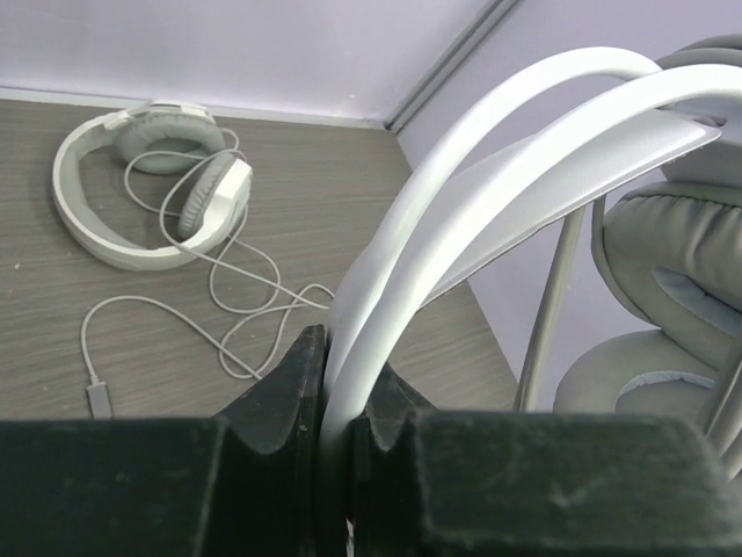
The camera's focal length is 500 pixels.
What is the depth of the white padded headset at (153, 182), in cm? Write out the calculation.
Actual size ≈ 19.9 cm
Edge pixels: (77, 239), (222, 131)
Size in pixels = sqrt((222 - 77)^2 + (239 - 131)^2) = 181 px
Distance from the camera = focal length * actual size / size in pixels = 500 * 19.9 / 181 = 55.0 cm
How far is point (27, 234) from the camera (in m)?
0.50
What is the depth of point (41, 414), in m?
0.44
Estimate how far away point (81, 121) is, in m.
0.59
